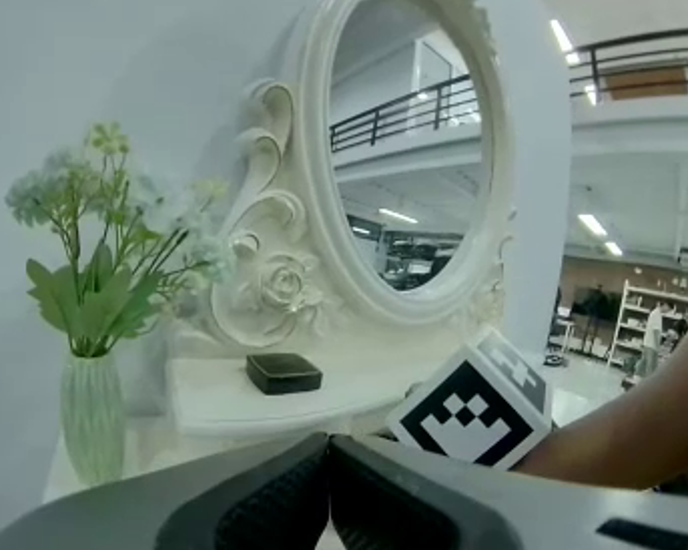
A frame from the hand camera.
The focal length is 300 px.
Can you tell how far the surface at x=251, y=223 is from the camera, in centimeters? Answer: 32.4cm
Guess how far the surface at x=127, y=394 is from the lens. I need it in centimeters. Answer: 28.0cm
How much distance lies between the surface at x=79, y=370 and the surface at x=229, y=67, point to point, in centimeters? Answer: 36.5cm
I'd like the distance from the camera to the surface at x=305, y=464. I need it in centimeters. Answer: 8.3cm
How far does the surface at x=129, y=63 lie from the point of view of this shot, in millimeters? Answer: 257mm
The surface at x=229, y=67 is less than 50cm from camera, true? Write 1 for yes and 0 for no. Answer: 1
